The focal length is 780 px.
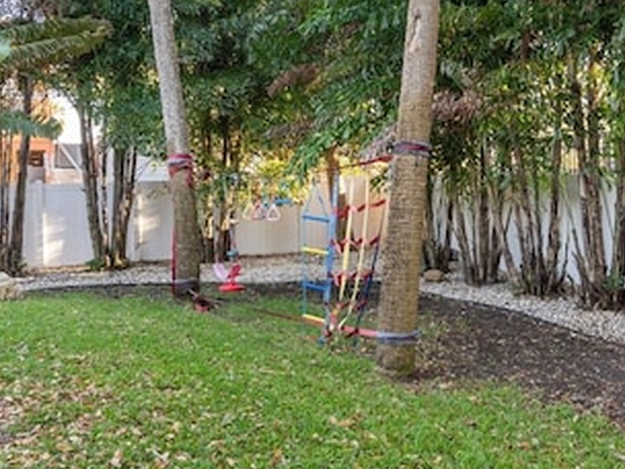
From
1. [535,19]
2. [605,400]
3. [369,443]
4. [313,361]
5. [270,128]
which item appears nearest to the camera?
[369,443]

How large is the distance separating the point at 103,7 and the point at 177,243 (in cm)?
448

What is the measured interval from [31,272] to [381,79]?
7.10 metres

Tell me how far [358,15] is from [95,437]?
19.9 feet

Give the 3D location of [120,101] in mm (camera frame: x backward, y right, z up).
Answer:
(-11908, -2751, 1951)

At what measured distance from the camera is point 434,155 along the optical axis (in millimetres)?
10497

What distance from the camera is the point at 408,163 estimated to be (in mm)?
5206

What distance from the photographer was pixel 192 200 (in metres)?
8.96

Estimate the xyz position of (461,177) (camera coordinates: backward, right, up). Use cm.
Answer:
(-1052, 206, 78)

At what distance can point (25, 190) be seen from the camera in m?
12.6

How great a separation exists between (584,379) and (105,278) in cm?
836

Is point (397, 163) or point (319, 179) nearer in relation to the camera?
point (397, 163)

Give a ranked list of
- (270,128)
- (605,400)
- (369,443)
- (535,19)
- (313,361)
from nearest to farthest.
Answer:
(369,443)
(605,400)
(313,361)
(535,19)
(270,128)

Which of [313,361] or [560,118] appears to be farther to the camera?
[560,118]

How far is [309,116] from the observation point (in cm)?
1187

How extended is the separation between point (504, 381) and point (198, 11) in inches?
330

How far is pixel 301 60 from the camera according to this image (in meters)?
11.5

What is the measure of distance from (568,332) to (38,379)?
4.70 m

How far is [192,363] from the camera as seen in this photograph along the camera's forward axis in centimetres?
543

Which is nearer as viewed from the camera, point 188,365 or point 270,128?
point 188,365

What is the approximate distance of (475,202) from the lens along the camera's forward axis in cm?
1055

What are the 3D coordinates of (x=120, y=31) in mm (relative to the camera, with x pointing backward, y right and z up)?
(-12020, -2786, 3009)

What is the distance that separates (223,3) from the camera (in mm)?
12161
